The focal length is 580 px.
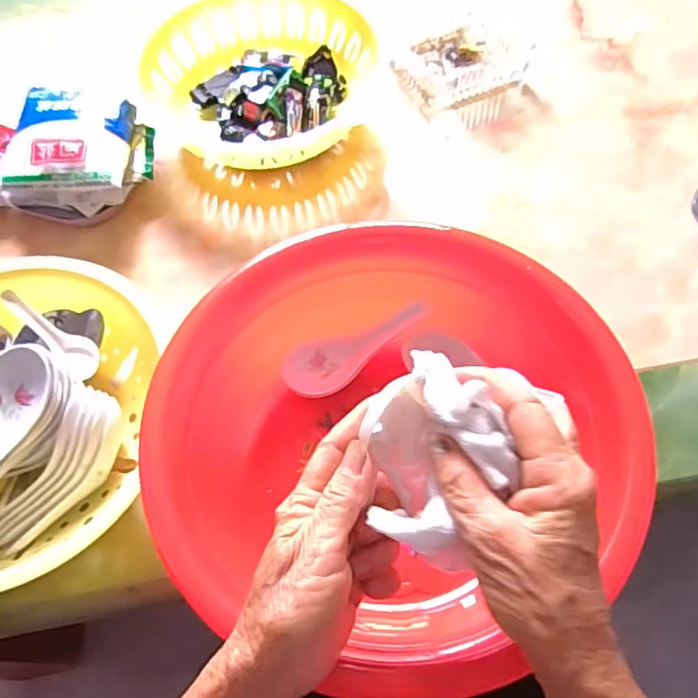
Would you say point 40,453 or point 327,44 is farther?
point 327,44

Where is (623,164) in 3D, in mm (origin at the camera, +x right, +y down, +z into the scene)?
(269, -179, 592)

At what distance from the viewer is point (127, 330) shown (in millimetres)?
473

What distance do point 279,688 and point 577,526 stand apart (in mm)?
149

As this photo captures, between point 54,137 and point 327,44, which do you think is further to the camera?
point 327,44

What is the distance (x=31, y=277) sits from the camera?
471mm

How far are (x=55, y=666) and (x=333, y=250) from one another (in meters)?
0.767

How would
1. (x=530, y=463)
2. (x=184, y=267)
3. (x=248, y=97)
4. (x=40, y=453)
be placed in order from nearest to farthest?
(x=530, y=463) < (x=40, y=453) < (x=184, y=267) < (x=248, y=97)

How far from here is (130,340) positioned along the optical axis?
472 mm

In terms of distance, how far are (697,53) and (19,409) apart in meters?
0.749

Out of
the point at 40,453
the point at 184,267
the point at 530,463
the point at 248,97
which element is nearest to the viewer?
the point at 530,463

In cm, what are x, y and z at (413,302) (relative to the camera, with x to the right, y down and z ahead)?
(4.9, -3.5, 44.7)

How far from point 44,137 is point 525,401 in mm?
505

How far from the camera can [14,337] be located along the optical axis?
18.13 inches

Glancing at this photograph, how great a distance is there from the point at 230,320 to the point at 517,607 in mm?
267

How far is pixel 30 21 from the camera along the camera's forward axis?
0.751 m

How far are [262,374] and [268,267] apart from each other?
3.23 inches

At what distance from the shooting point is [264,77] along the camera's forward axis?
619 millimetres

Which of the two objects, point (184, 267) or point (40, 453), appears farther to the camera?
point (184, 267)

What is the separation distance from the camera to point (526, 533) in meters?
0.237

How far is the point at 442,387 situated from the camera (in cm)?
27.1

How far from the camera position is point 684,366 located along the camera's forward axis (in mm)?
464

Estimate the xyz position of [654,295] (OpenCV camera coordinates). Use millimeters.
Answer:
(257, -44, 498)
